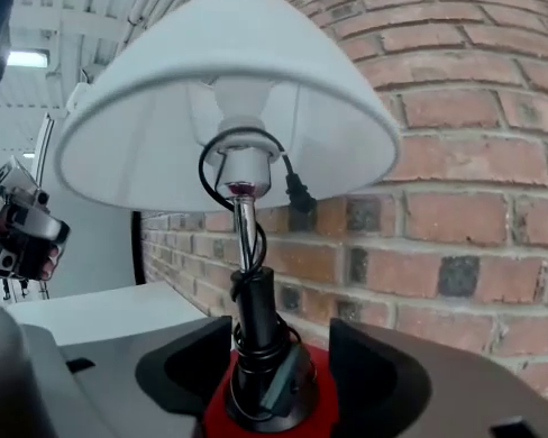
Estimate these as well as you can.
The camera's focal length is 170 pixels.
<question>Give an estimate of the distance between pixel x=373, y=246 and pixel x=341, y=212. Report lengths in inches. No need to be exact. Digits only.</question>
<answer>2</answer>
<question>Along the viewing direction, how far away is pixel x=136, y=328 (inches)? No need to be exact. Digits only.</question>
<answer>11</answer>
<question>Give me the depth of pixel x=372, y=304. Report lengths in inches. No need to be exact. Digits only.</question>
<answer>6</answer>
